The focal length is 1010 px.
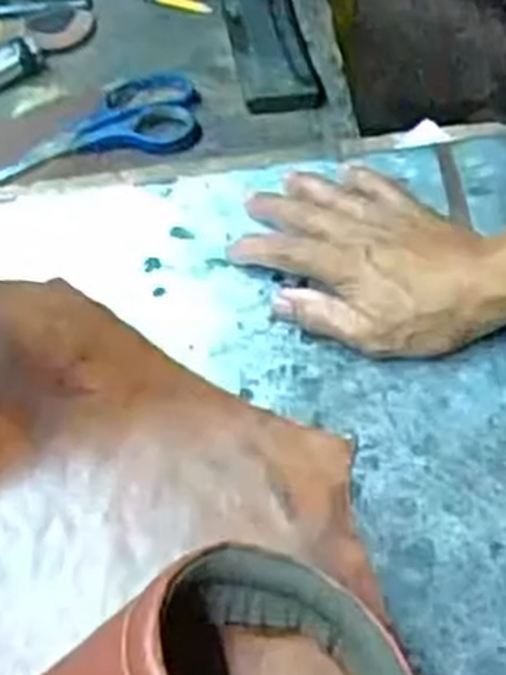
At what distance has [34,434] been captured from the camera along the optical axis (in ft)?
1.687

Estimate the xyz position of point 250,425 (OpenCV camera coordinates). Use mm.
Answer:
(0, 45, 529)

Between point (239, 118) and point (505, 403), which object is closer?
point (505, 403)

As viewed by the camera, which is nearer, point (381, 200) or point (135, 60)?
point (381, 200)

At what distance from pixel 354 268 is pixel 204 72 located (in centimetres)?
26.5

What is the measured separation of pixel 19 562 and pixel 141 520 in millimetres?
59

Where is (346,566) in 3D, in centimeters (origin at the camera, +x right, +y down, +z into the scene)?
(4.5, 10.9, 48.7)

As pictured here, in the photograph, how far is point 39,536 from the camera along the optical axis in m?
0.506

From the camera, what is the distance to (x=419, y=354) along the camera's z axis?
21.10 inches

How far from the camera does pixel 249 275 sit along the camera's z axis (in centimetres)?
58.8

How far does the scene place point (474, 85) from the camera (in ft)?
6.961

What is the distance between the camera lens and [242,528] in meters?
0.505

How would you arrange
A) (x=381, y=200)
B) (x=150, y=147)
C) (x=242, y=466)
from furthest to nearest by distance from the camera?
(x=150, y=147), (x=381, y=200), (x=242, y=466)

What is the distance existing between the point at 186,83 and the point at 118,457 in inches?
12.46

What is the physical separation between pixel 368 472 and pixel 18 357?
0.183 metres

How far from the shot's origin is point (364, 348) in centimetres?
53.4

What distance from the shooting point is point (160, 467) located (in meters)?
0.518

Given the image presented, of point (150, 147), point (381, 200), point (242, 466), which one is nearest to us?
point (242, 466)

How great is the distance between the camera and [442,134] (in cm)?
62.8

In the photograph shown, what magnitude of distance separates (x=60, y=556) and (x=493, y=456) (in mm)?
218

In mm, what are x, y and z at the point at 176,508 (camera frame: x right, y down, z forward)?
(-37, 84, 511)

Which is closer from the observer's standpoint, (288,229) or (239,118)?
(288,229)

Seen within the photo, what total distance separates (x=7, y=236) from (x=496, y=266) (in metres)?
0.309
